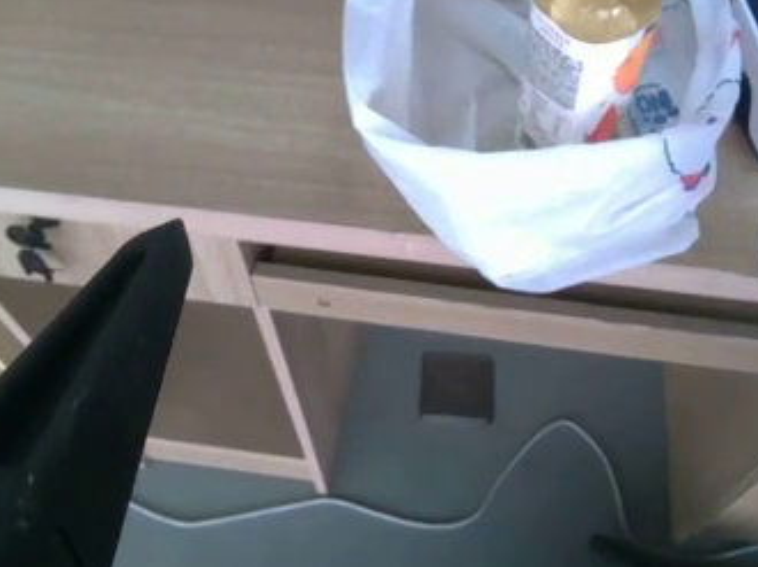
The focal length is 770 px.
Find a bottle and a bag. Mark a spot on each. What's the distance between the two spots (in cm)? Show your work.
Bottle: pixel (596, 3), depth ≈ 38.8 cm
Bag: pixel (559, 214), depth ≈ 39.5 cm
Difference in the image plane ≈ 10.8 cm
Depth difference = 39.5 − 38.8 = 0.7 cm
Straight-line distance = √(difference in the image plane² + depth difference²) = √(10.8² + 0.7²) = 10.8 cm
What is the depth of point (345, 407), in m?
1.125
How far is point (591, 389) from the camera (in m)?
1.152
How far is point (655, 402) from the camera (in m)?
1.140
